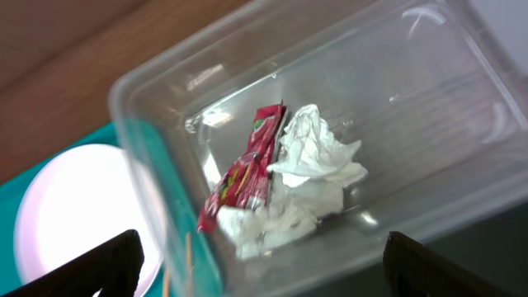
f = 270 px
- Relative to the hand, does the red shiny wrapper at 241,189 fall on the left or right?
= left
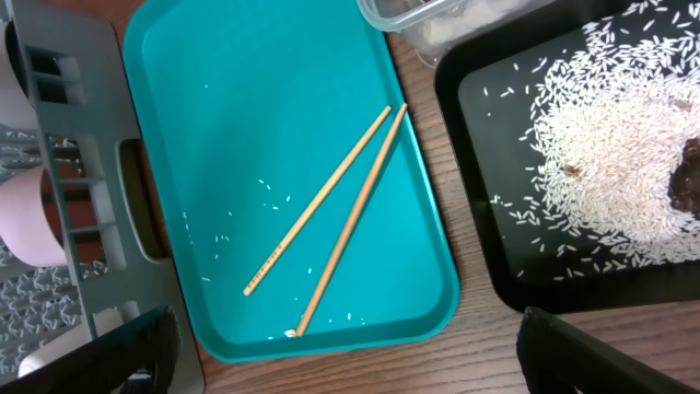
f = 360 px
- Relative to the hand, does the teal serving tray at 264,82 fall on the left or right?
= left
